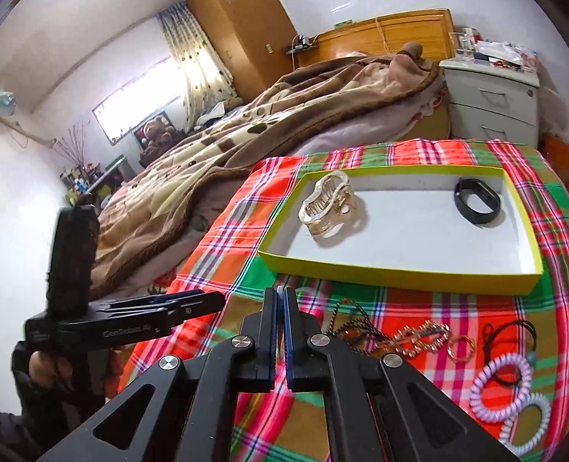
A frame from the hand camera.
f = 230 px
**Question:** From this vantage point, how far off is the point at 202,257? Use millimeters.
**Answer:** The estimated depth of the point at 202,257 from the camera is 325 mm.

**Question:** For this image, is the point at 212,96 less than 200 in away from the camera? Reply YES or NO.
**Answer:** YES

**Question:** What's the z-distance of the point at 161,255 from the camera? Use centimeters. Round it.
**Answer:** The camera is separated from the point at 161,255 by 52 cm.

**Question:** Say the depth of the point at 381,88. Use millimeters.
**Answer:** In this image, the depth of the point at 381,88 is roughly 774 mm.

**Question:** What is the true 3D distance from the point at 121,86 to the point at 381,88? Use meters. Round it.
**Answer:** The estimated distance from the point at 381,88 to the point at 121,86 is 2.56 m.

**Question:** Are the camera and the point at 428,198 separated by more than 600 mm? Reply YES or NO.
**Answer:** NO

